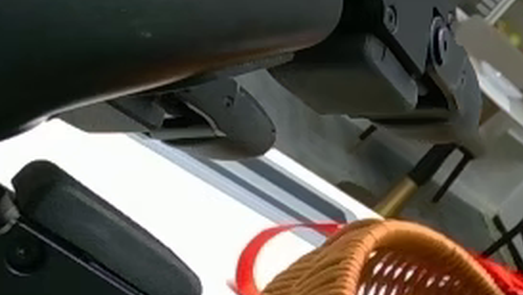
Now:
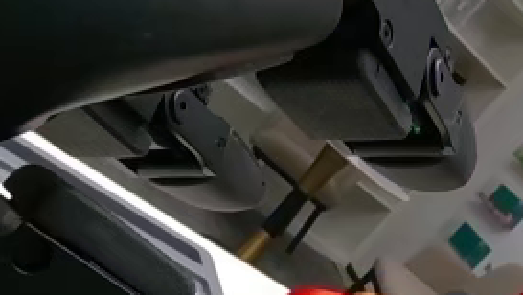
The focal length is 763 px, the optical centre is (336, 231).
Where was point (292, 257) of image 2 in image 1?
[437, 206]
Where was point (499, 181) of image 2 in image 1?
out of view
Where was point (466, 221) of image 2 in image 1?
out of view
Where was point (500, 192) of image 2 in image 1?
out of view
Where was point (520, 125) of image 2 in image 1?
out of view
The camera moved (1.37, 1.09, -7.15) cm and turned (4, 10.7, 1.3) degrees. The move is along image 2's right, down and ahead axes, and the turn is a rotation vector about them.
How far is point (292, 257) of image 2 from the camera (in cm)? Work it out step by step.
In image 1: (437, 206)
Lens distortion: small
Corrected for the turn = (437, 206) rotated by (-4, -10.7, -1.3) degrees = (294, 259)
Parallax in x = 294 - 292 = 2 px, too small to triangulate
Depth: about 375.3 cm
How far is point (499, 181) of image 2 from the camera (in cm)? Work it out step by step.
In image 1: out of view, so can't triangulate
Depth: about 375.6 cm
